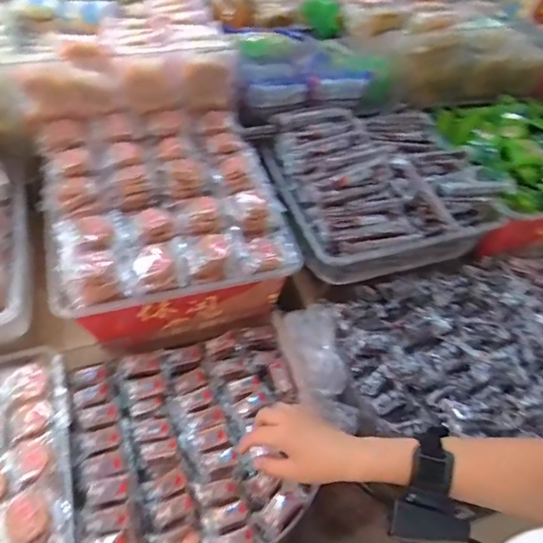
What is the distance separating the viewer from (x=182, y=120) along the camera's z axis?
0.679 meters

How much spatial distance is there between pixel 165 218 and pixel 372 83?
0.449 metres

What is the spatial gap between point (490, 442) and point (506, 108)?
648mm

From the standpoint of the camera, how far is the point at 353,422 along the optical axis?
23.47 inches

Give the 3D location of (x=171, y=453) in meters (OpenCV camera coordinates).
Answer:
(-0.121, 0.220, 0.566)

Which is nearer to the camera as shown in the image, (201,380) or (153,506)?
(153,506)

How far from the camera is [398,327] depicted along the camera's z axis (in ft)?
2.128

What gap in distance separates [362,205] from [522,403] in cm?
32.4

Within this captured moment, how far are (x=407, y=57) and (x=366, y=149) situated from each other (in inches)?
9.17

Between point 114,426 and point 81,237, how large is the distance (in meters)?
0.231

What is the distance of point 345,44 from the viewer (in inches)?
33.04

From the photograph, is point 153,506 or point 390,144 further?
point 390,144

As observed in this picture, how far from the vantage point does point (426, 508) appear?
1.428ft

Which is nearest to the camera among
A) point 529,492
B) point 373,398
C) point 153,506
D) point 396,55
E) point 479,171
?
point 529,492

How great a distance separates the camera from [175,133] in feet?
2.232

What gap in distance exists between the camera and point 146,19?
772 mm

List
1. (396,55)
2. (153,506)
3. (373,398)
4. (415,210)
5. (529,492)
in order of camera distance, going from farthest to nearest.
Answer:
(396,55) > (415,210) > (373,398) > (153,506) > (529,492)

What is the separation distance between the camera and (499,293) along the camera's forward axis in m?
0.694

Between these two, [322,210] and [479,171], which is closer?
[322,210]

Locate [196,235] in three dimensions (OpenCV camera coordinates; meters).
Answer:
(-0.095, -0.046, 0.596)

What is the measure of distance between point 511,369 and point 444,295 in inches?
5.23

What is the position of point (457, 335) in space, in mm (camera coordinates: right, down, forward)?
(253, 87, 644)

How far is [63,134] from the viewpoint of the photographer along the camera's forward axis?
64.7 centimetres
